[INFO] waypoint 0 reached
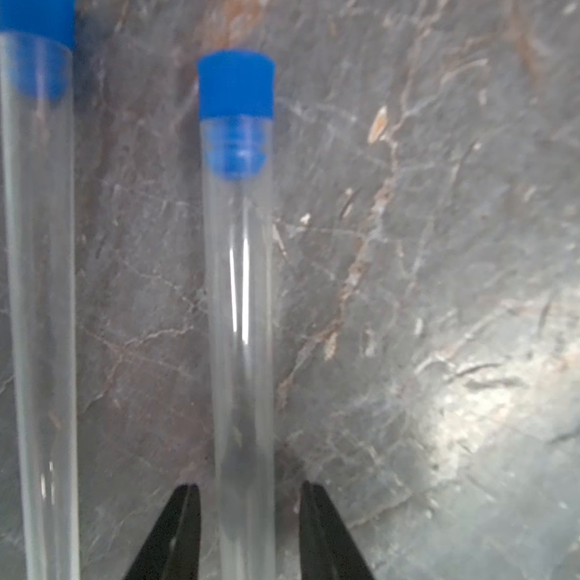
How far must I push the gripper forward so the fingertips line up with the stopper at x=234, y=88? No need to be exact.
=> 1 in
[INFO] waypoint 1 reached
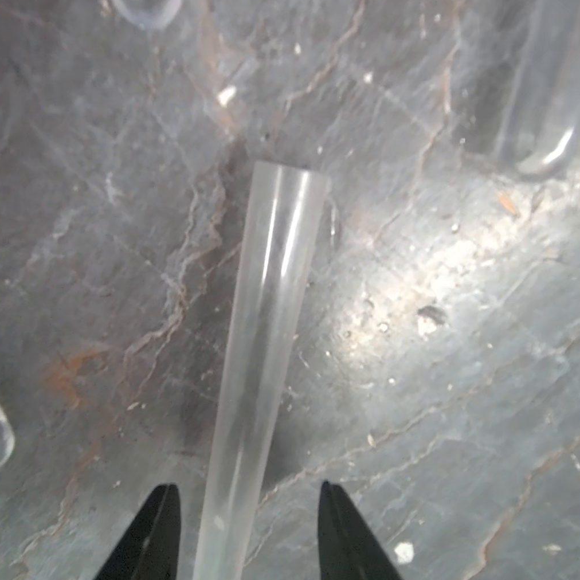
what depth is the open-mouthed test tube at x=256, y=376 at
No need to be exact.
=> 4 in
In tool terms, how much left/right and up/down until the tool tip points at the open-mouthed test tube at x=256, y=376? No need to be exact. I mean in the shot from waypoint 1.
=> right by 0 in and up by 1 in
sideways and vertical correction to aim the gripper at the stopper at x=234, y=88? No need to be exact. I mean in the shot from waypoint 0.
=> left by 0 in and up by 3 in
